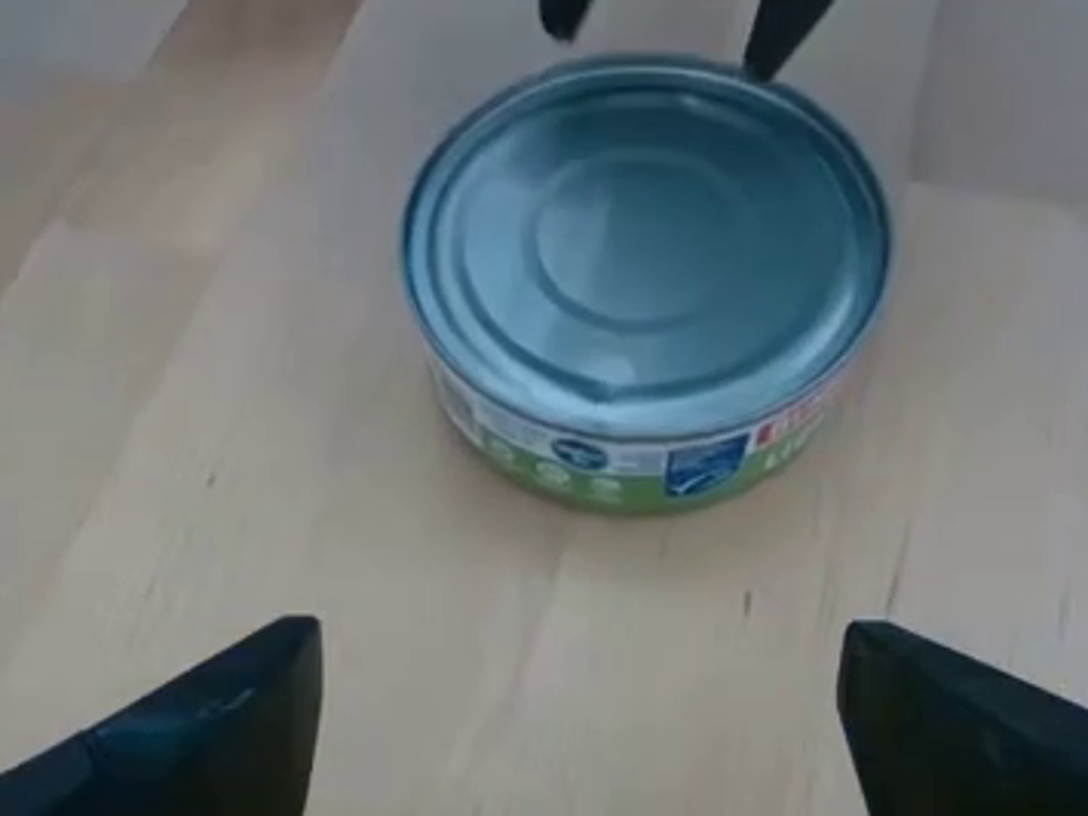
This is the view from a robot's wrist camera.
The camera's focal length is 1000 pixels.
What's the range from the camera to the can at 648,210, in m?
~0.177 metres.

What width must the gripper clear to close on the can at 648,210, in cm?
~8.2 centimetres.

